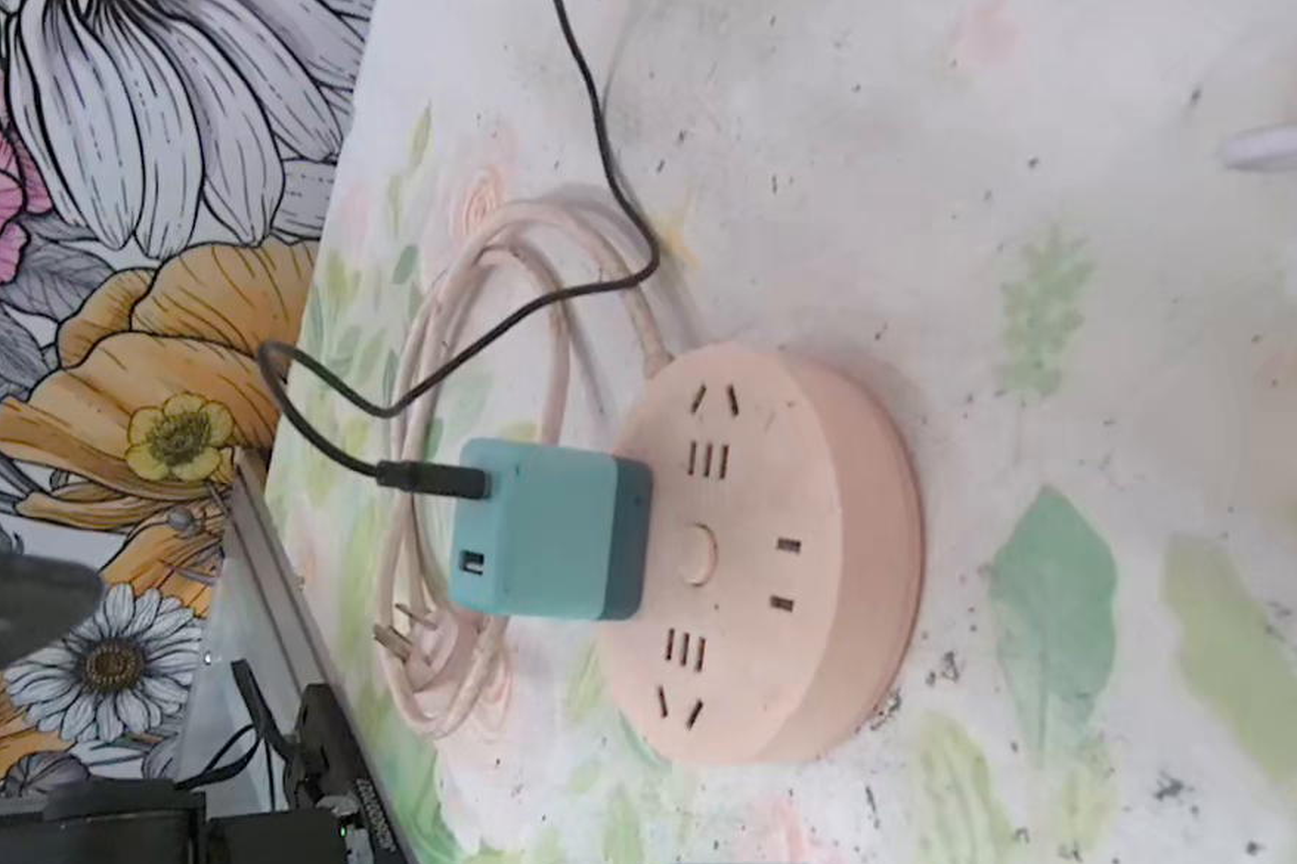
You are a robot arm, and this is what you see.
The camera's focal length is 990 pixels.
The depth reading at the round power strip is nine inches.
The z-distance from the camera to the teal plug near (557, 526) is ten inches.
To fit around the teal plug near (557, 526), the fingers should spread two inches.
